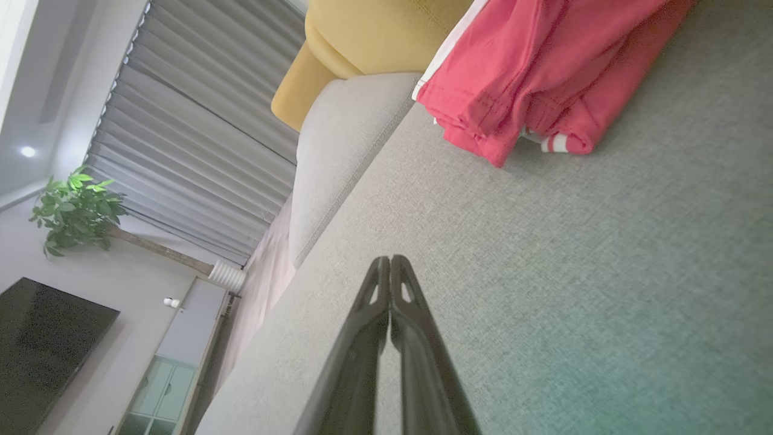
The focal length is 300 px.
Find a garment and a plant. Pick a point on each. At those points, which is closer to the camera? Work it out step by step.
Garment: at (543, 67), depth ≈ 14.2 cm
Plant: at (75, 208), depth ≈ 272.1 cm
Depths: 14.2 < 272.1
Answer: garment
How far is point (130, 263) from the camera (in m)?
3.040
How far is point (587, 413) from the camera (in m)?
0.113
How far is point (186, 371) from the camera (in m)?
2.216
